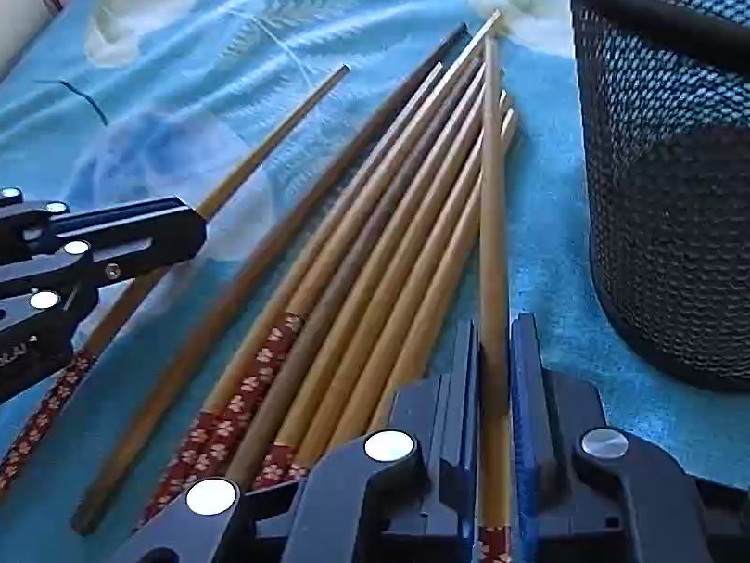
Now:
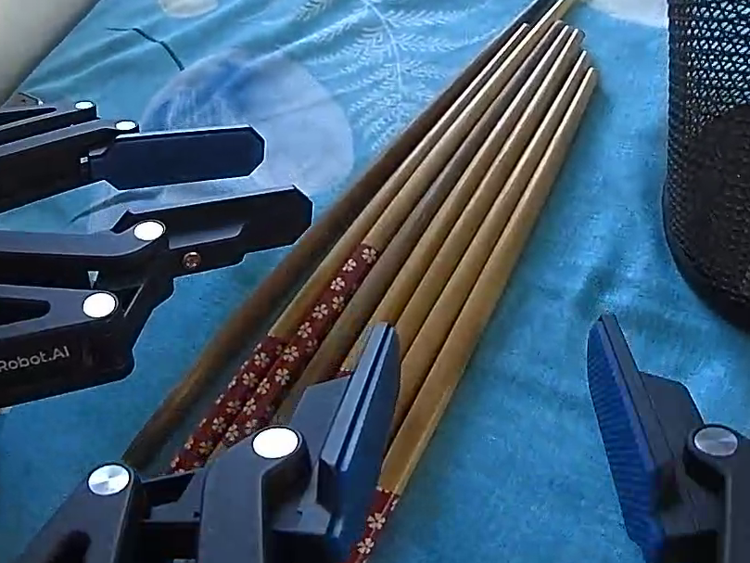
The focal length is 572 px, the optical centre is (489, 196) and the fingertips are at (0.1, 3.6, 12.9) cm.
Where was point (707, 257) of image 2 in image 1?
[636, 310]
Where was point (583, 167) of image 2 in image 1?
[506, 217]
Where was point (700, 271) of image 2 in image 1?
[630, 324]
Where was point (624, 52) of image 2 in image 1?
[545, 88]
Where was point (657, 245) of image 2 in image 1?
[586, 298]
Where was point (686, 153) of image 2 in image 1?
[607, 203]
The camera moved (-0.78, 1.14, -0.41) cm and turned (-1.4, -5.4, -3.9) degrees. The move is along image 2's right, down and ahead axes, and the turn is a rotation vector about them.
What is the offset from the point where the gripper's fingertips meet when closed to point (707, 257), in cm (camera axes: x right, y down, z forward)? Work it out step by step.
Match in image 1: (636, 310)
Lens distortion: small
Without the rotation = (636, 310) rotated by (1.4, 5.4, 3.9) degrees = (686, 310)
Disparity in y = 310 - 257 = 53 px
Pixels from centre = 310 - 196 = 114 px
Depth = (focal length × move down - pixels from centre × move ahead) / disparity = (572 × 1.14 - 114 × (-0.41)) / 53 = (652.08 - (-46.74)) / 53 = 698.82 / 53 = 13.2 cm
Right of the camera ≈ 5.3 cm
Down from the camera ≈ 1.5 cm
Offset = (right, down, depth) - fingertips = (5.3, 1.5, 13.2) - (0.1, 3.6, 12.9) = (5.2, -2.1, 0.3) cm
Is that point where the fingertips would close? no
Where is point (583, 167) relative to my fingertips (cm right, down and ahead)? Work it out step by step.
Match in image 1: (506, 217)
Lens distortion: small
Without the rotation = (506, 217) rotated by (1.4, 5.4, 3.9) degrees = (559, 206)
Disparity in y = 206 - 167 = 39 px
Pixels from centre = 206 - 196 = 10 px
Depth = (focal length × move down - pixels from centre × move ahead) / disparity = (572 × 1.14 - 10 × (-0.41)) / 39 = (652.08 - (-4.1)) / 39 = 656.18 / 39 = 16.8 cm
Right of the camera = (x - centre x) × depth / focal length = (583 - 489) × 16.8 / 572 = 2.8 cm
Down from the camera = (y - centre y) × depth / focal length = (167 - 196) × 16.8 / 572 = -0.9 cm
Offset = (right, down, depth) - fingertips = (2.8, -0.9, 16.8) - (0.1, 3.6, 12.9) = (2.7, -4.5, 3.9) cm
Is that point where the fingertips would close? no
